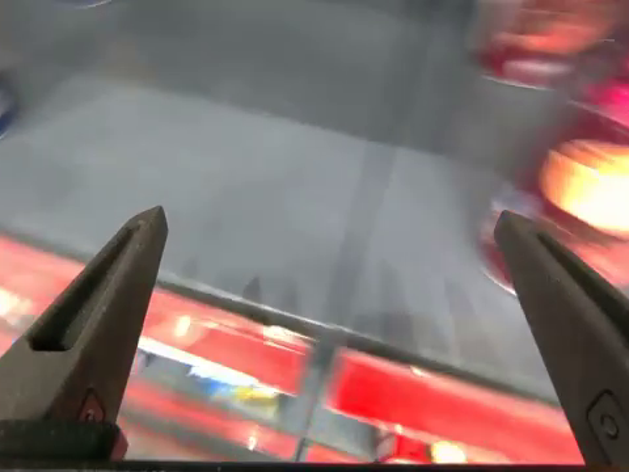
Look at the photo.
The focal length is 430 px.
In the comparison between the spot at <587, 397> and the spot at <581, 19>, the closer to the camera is the spot at <587, 397>.
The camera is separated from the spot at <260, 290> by 22.3 centimetres.
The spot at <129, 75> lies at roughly 30.0 centimetres from the camera.
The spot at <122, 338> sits 9.1 centimetres from the camera.
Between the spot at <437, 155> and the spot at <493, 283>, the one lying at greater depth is the spot at <437, 155>.
